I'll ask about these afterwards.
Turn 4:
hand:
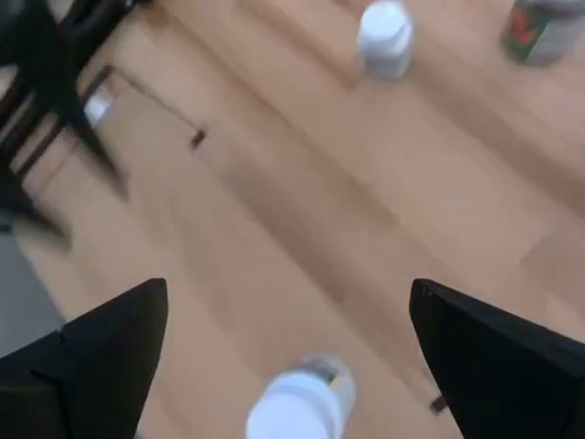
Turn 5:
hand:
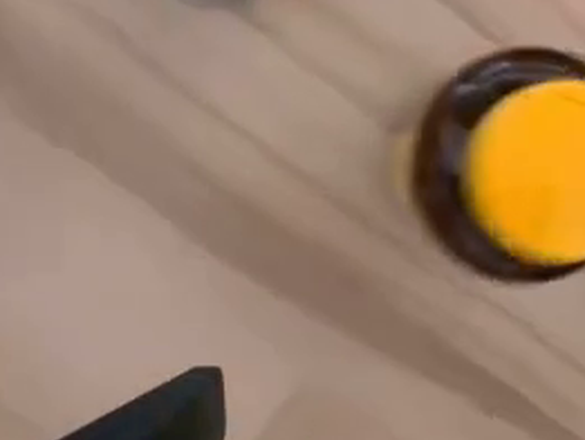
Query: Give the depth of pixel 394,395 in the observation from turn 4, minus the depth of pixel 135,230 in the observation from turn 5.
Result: -0.048 m
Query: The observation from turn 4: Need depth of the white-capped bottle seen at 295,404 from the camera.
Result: 0.217 m
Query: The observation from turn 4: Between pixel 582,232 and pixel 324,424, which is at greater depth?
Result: pixel 582,232
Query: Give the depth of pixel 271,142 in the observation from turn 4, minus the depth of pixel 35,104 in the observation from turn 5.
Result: 0.162 m
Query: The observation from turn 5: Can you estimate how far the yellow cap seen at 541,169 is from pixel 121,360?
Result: 0.220 m
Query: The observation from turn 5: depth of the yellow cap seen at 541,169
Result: 0.183 m
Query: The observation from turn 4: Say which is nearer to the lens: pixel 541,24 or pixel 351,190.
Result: pixel 541,24
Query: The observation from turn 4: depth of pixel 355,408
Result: 0.285 m
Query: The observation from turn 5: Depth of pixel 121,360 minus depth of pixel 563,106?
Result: 0.153 m
